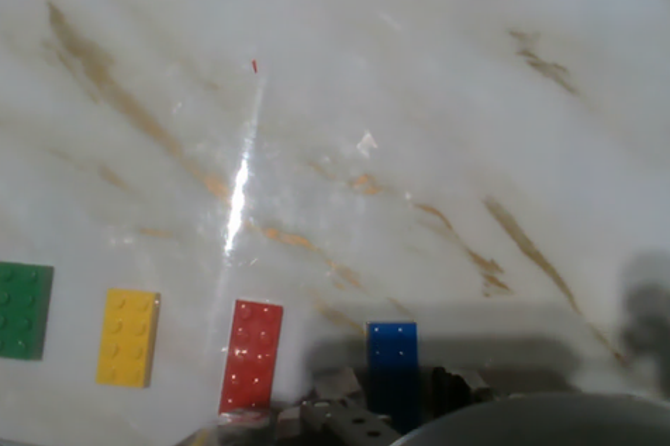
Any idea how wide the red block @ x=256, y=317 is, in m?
Approximately 0.016 m
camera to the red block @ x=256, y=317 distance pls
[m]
Approximately 0.219 m
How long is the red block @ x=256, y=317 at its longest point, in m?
Approximately 0.036 m
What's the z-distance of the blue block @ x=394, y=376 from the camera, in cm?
Approximately 21.6 cm
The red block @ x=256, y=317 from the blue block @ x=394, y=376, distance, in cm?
Approximately 5.1 cm
